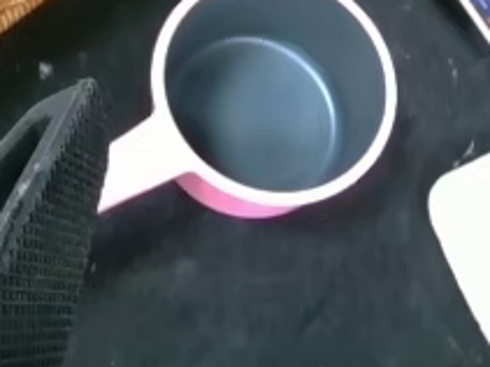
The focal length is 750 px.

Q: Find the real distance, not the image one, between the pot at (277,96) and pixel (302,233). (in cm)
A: 5.7 centimetres
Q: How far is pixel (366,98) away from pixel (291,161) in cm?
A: 4.2 centimetres
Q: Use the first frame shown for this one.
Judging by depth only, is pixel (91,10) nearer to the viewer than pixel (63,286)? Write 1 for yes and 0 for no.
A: 0
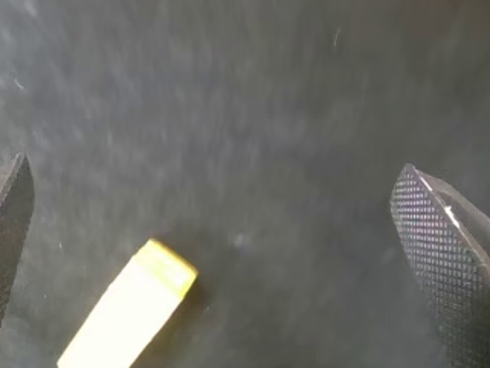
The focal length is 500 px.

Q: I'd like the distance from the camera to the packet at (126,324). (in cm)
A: 20.3 centimetres
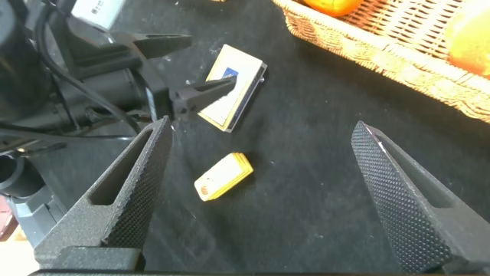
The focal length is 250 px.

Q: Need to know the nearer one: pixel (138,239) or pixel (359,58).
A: pixel (138,239)
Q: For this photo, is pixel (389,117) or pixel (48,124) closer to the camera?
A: pixel (48,124)
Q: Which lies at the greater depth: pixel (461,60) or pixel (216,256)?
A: pixel (216,256)
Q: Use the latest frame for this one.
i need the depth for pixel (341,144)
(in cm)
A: 26.7 centimetres
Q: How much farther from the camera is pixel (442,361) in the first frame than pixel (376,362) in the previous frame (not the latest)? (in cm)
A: 8.1 centimetres
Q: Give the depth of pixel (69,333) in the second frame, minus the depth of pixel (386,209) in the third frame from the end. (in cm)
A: -7.0 centimetres
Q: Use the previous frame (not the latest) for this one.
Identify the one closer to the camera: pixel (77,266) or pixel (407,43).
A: pixel (407,43)
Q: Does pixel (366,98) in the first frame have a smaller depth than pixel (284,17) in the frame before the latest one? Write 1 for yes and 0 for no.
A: 0
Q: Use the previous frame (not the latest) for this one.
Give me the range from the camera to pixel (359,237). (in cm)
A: 21.6 centimetres
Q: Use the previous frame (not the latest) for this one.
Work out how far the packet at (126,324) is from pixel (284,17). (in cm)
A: 14.2 centimetres
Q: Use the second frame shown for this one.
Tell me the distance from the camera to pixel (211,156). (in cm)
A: 21.9 centimetres
